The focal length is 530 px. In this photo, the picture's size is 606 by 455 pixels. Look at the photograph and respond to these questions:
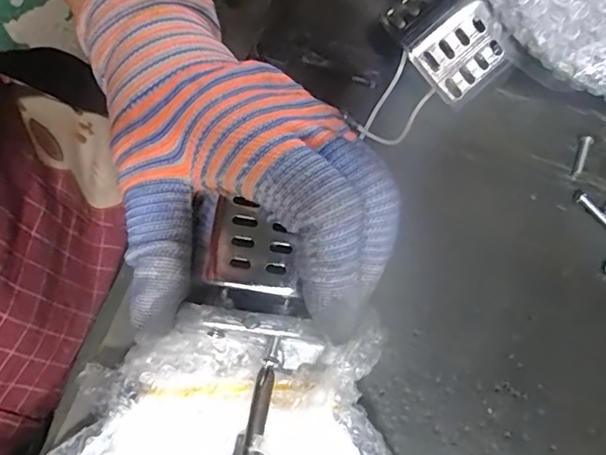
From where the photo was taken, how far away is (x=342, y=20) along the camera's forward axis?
0.280 metres

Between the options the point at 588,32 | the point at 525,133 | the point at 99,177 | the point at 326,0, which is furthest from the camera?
the point at 99,177

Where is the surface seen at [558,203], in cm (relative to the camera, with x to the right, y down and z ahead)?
(11.8, -1.1, 24.4)

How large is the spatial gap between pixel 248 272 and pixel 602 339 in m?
0.154

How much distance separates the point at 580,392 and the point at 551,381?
1.2 centimetres

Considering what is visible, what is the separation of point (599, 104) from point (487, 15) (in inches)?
3.90

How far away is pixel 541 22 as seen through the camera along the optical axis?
180 millimetres

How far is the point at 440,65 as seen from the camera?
0.704ft

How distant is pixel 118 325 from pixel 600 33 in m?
0.207

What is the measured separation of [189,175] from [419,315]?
11.1 centimetres

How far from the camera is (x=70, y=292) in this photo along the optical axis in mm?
309

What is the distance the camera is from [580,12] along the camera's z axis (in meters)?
0.173

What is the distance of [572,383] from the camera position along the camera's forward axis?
213mm

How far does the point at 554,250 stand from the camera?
23.6 centimetres

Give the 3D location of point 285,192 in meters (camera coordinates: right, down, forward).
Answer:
(-0.005, -0.011, 0.161)

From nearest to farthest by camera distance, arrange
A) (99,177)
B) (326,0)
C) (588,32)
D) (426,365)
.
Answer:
(588,32)
(426,365)
(326,0)
(99,177)

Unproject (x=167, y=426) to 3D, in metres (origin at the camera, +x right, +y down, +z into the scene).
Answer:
(-0.046, 0.067, 0.176)

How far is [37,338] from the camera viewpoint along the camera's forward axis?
0.282 m

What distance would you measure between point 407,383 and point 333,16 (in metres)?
0.190

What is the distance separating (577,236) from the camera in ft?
0.783

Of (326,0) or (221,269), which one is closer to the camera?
(221,269)

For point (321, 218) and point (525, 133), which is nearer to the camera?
point (321, 218)

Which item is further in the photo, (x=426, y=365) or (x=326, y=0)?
(x=326, y=0)
